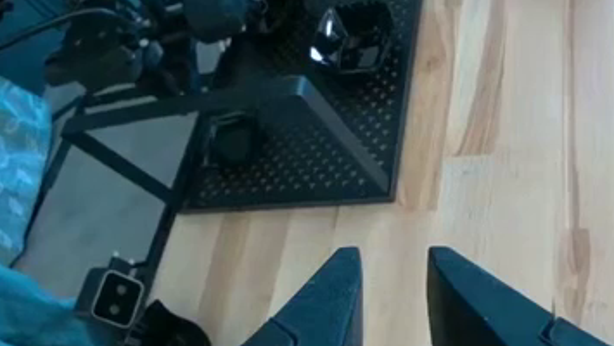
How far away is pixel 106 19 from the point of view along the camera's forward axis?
42.1cm

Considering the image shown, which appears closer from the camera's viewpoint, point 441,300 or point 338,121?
point 441,300

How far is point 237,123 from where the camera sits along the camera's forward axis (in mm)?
585

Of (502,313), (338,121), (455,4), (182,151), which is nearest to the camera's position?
(502,313)

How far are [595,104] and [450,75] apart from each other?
128mm

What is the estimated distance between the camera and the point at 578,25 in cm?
44.9

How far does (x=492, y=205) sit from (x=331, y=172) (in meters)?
0.150

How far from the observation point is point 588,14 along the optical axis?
0.449 m

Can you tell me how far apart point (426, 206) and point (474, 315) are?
36.6cm

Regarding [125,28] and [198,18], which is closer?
[125,28]

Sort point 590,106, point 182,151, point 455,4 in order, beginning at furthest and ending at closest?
point 182,151 → point 455,4 → point 590,106

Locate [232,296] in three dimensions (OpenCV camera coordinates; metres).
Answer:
(-0.063, 0.106, 0.491)

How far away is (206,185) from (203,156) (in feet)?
0.130

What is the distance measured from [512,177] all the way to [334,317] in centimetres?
36.8

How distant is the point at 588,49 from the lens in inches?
17.06

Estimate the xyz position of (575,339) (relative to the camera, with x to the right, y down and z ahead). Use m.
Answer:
(0.034, 0.021, 0.068)

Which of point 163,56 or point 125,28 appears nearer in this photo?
point 125,28

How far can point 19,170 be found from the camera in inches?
86.41

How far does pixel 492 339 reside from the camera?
73mm

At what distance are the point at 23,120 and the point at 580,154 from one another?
2244mm

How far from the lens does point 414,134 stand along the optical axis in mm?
479

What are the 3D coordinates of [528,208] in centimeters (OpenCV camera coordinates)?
(16.0, 2.5, 39.4)

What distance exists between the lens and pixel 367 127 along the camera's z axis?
50.8 cm
